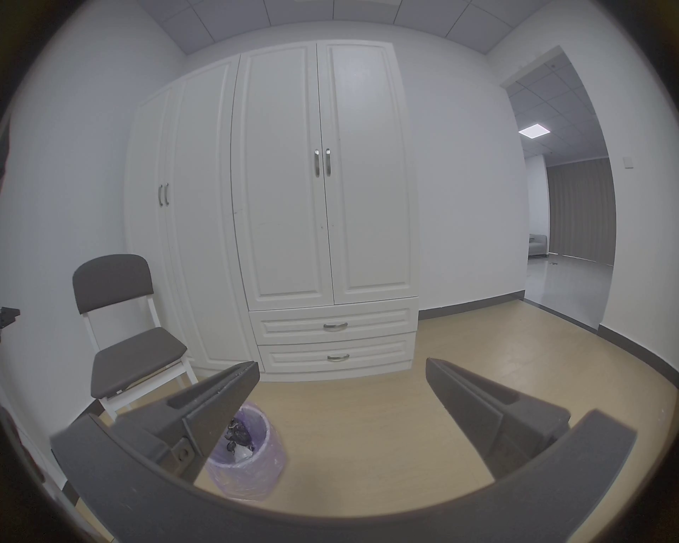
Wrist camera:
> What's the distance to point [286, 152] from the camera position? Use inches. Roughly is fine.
26
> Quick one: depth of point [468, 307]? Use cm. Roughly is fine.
146
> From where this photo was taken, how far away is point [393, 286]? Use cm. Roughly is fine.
80
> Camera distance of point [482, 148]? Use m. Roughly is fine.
1.13
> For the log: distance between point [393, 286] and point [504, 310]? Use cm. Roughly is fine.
149
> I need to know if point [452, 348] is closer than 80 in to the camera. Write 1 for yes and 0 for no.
1
